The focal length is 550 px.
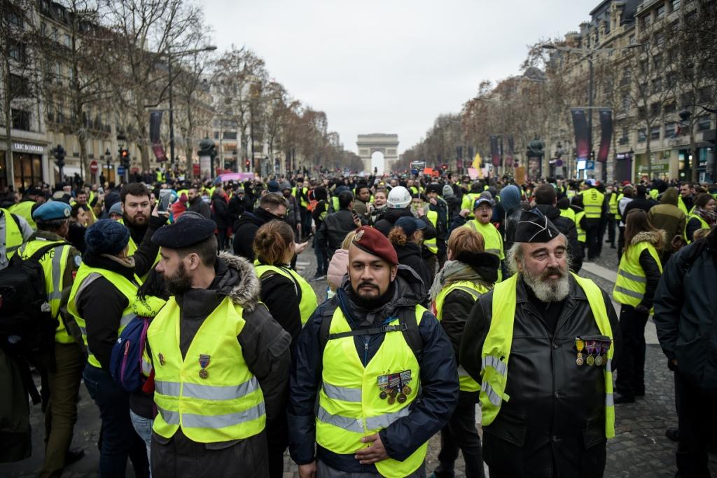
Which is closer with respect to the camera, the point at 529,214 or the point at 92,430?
the point at 529,214

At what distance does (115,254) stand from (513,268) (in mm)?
2415

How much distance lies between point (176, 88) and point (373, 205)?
41.7m

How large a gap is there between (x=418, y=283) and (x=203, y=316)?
105 centimetres

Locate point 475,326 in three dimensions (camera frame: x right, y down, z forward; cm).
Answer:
(62, 47, 294)

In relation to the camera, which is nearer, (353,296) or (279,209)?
(353,296)

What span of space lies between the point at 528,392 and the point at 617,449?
2.28m

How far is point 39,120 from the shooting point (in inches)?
1474

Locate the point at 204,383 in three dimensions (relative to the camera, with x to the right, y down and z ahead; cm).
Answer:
(-71, 66, 253)

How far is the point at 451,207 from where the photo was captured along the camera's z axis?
13008mm

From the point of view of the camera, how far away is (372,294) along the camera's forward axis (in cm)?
259

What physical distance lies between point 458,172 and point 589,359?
200ft

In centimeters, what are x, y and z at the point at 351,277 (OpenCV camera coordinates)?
(-4, 19, 267)

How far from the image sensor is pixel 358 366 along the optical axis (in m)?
2.51

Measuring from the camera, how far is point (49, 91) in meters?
23.7

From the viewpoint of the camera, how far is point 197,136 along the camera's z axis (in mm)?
79125

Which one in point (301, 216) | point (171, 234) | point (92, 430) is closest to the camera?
point (171, 234)

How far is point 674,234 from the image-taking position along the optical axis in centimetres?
774

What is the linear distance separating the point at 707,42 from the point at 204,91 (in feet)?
125

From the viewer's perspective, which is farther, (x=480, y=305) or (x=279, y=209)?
(x=279, y=209)

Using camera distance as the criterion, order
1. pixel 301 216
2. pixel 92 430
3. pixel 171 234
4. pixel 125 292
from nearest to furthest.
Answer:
pixel 171 234 < pixel 125 292 < pixel 92 430 < pixel 301 216

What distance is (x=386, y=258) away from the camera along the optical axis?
8.57 feet

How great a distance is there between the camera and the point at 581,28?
206 feet
